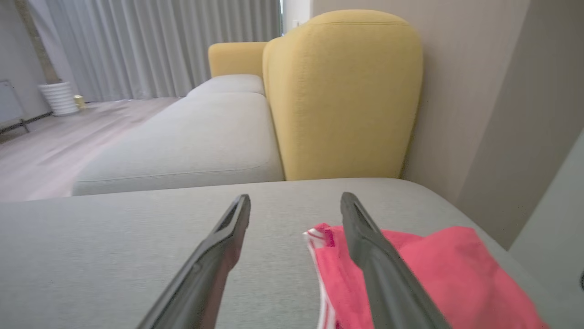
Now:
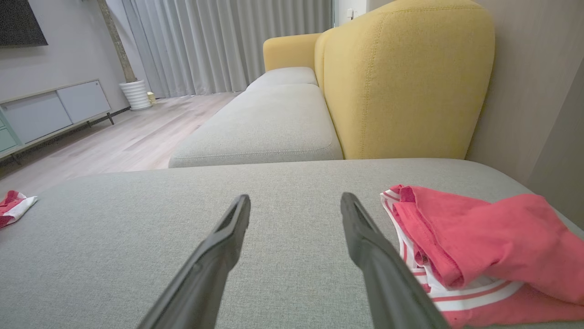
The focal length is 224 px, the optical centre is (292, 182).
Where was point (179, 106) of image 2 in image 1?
[112, 111]
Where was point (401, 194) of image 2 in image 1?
[325, 236]
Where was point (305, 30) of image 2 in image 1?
[254, 35]
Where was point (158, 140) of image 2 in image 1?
[82, 152]
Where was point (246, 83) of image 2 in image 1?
[191, 88]
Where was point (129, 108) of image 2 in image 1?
[51, 113]
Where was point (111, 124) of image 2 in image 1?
[26, 132]
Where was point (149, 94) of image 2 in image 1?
[77, 97]
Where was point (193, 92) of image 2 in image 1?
[131, 96]
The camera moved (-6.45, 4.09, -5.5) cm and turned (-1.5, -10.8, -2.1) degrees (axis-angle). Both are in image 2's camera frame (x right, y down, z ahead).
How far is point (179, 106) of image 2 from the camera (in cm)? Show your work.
Match in image 1: (112, 111)
Lens distortion: small
Corrected for the turn = (112, 111) rotated by (1.5, 10.8, 2.1) degrees = (174, 108)
Shift in x = 174 - 179 = -5 px, too small to triangulate
Depth ~ 311.5 cm
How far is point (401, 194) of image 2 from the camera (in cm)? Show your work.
Match in image 1: (325, 236)
Lens distortion: small
Corrected for the turn = (325, 236) rotated by (1.5, 10.8, 2.1) degrees = (368, 234)
Shift in y = 234 - 194 = 40 px
Pixels from centre = 234 - 182 = 52 px
Depth = (focal length * move down - pixels from centre * move ahead) / shift = (224 * 4.09 - 52 * (-5.5)) / 40 = (916.16 - (-286)) / 40 = 1202.16 / 40 = 30.1 cm
